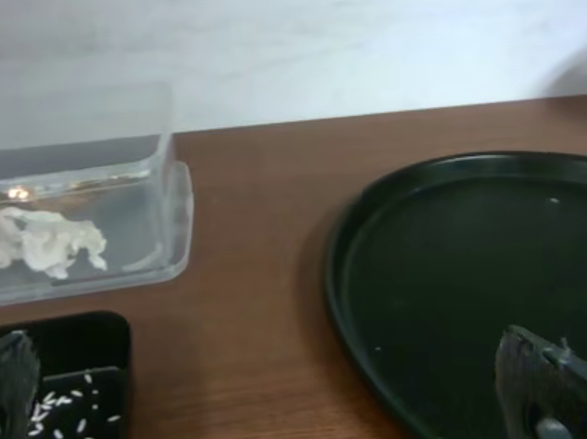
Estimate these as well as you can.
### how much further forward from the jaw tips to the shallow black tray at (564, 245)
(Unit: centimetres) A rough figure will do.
25 centimetres

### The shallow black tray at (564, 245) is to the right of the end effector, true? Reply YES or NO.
YES

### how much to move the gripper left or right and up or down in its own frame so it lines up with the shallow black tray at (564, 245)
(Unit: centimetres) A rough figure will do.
right by 24 centimetres and down by 14 centimetres

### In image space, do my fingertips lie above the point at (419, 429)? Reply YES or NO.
YES

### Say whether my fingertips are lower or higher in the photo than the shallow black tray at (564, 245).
lower

